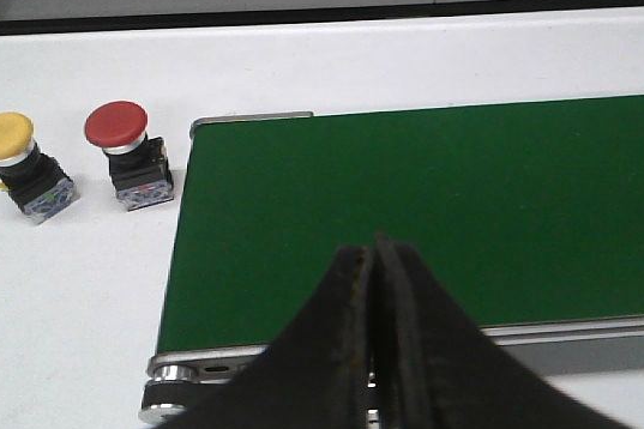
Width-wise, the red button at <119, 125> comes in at 39 mm.
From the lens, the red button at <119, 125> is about 373 mm away.
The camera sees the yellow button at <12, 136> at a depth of 369 mm.
